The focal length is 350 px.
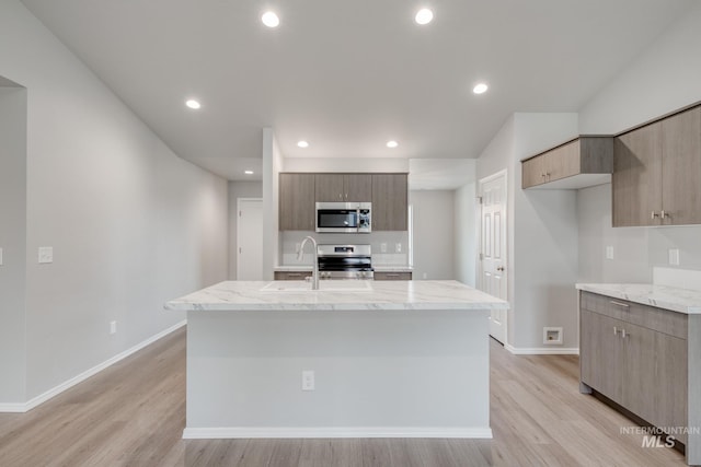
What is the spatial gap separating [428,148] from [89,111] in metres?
3.86

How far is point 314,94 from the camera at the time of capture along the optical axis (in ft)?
12.1

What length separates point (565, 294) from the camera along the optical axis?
388 cm

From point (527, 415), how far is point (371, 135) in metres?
3.40

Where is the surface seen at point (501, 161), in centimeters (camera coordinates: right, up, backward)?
(186, 89, -426)

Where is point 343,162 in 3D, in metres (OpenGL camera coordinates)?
(-0.11, 1.06, -5.14)

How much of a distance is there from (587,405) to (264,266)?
3.48 metres

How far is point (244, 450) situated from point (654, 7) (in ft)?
14.3

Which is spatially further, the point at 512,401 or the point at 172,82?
the point at 172,82

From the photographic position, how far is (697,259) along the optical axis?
8.42 ft

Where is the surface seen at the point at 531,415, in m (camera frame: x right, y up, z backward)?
(1.32, -1.33, -2.52)

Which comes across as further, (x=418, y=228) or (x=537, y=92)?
(x=418, y=228)

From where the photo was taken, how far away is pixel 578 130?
389 centimetres

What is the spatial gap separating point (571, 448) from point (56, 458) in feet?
10.1

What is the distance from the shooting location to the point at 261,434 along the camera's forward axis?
220 cm

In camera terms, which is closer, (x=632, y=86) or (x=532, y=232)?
(x=632, y=86)

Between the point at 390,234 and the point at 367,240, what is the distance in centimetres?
36

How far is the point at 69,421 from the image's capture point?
2.44m

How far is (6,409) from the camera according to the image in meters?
2.57

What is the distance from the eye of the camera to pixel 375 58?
10.5 feet

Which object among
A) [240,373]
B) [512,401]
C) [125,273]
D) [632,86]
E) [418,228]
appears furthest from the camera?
[418,228]

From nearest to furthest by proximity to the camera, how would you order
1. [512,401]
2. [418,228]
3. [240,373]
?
1. [240,373]
2. [512,401]
3. [418,228]

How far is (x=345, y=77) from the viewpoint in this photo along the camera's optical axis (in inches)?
135
